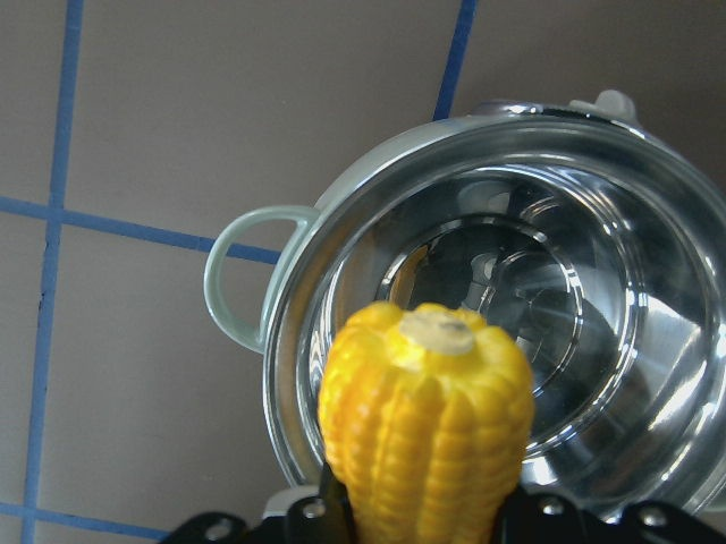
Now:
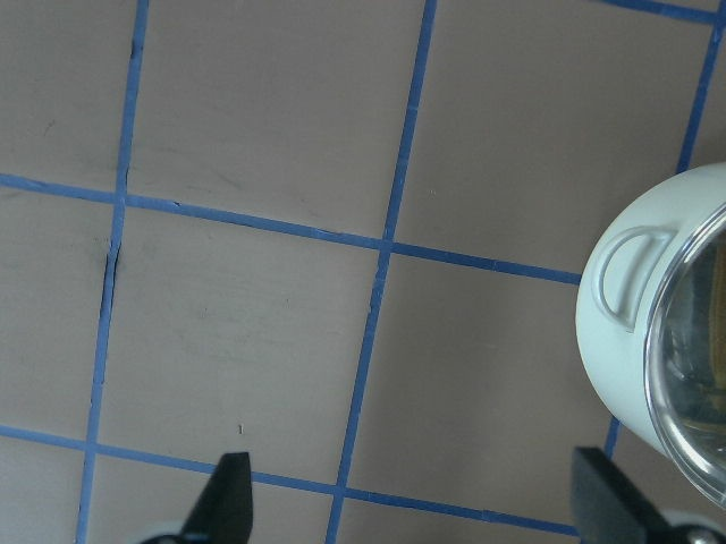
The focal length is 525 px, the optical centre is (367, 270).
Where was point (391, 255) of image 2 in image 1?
[63, 227]
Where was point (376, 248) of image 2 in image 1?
[42, 218]
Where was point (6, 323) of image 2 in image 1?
out of view
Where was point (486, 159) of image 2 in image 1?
[177, 100]
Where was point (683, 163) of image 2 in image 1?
[441, 113]
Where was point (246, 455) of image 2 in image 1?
on the gripper
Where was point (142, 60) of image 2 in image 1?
out of view
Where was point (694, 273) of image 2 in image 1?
[432, 262]
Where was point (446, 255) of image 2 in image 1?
[135, 228]
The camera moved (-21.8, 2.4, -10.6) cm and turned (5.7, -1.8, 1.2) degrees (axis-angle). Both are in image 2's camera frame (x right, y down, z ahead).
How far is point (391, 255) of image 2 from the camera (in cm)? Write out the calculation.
In image 1: (63, 227)
Lens distortion: small
Without the rotation = (63, 227) rotated by (-5.7, 1.8, -1.2) degrees = (85, 286)
Disparity in x = 85 - 391 = -306 px
Pixels from centre = 85 - 367 = -282 px
Depth = (focal length * move right - pixels from centre * move ahead) / disparity = (525 * (-21.8) - (-282) * (-10.6)) / (-306) = (-11445 - 2989.2) / (-306) = -14434.2 / (-306) = 47.2 cm
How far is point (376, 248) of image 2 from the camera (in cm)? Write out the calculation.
In image 1: (42, 218)
Lens distortion: small
Without the rotation = (42, 218) rotated by (-5.7, 1.8, -1.2) degrees = (65, 277)
Disparity in x = 65 - 376 = -311 px
Pixels from centre = 65 - 367 = -302 px
Depth = (focal length * move right - pixels from centre * move ahead) / disparity = (525 * (-21.8) - (-302) * (-10.6)) / (-311) = (-11445 - 3201.2) / (-311) = -14646.2 / (-311) = 47.1 cm
